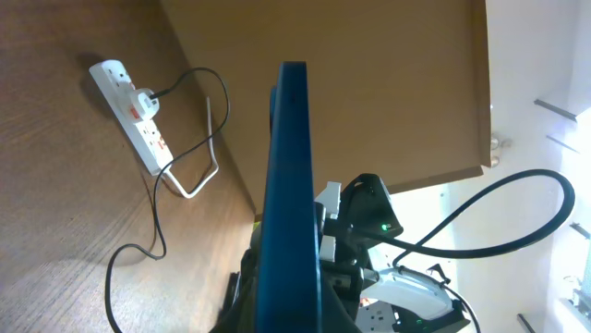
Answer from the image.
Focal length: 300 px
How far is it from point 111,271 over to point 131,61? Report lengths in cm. The distance from point 111,271 to point 131,61 is 39.9 centimetres.
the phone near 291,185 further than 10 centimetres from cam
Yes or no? No
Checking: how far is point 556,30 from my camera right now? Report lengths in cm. Along the camera's viewing axis, point 556,30 is 225.0 centimetres out.
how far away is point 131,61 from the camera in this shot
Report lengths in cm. Judging by eye, point 131,61 is 58.5 centimetres from the camera.
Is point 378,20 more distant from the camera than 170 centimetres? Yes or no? No
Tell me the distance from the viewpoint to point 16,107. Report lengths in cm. The estimated depth of point 16,107 from the camera is 34.3 centimetres.
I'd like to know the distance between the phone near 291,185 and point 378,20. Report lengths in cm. Taking depth into account, the phone near 291,185 and point 378,20 are 81.0 centimetres apart.
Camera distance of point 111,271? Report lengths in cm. In camera coordinates, point 111,271 has a depth of 40.6 centimetres.
